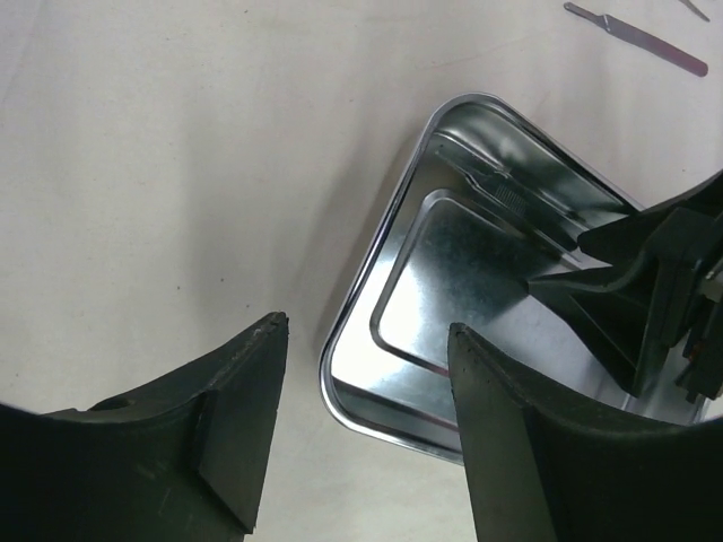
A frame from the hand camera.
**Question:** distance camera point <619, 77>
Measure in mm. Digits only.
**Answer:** 272

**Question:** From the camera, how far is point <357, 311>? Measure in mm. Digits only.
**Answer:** 227

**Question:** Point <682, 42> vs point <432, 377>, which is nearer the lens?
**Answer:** point <432, 377>

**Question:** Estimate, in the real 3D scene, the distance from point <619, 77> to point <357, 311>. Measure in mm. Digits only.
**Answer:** 221

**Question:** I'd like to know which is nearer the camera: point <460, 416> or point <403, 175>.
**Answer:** point <460, 416>

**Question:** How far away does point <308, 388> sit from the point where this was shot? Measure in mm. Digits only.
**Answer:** 222

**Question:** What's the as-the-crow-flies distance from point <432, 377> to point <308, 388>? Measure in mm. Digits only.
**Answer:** 69

